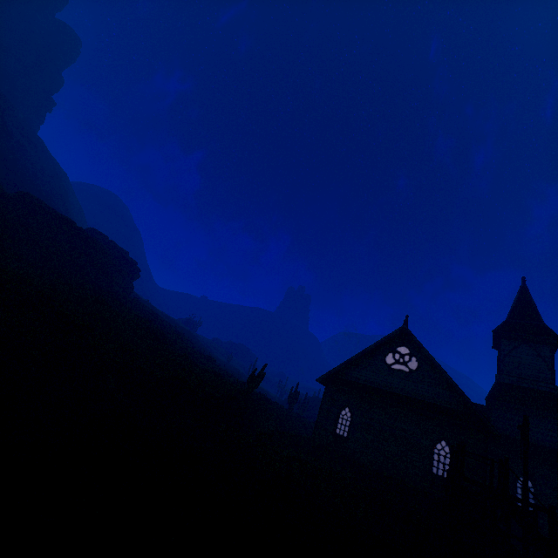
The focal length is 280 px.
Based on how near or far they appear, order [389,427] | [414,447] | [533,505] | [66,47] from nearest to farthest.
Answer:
[533,505] < [414,447] < [389,427] < [66,47]

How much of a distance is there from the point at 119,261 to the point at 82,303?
23.6m

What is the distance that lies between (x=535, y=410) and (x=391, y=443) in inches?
420

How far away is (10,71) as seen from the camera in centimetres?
5094

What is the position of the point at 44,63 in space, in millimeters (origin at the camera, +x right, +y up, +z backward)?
(-45794, 42056, -54375)

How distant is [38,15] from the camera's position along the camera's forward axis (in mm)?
55500

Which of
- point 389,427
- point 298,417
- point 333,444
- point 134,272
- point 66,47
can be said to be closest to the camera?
point 389,427

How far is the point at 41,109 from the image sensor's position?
180ft

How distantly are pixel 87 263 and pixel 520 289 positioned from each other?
1689 inches

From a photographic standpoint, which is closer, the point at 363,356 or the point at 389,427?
the point at 389,427

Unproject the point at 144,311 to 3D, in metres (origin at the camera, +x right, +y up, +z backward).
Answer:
(-17.83, -4.33, -36.94)

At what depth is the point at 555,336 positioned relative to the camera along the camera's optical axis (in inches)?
820

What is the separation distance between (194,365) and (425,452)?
56.4ft

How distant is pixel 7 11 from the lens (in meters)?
50.8

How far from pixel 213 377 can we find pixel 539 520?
21967 mm

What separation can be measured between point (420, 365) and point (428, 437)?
426 centimetres

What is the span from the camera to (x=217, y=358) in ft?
179

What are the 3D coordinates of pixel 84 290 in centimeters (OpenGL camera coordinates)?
(-1531, -92, -2192)

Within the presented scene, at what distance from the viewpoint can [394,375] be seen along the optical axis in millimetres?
19453

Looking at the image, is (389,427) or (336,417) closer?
(389,427)

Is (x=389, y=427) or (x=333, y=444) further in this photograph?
(x=333, y=444)

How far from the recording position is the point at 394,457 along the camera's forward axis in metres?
17.1

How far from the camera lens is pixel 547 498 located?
17031 millimetres
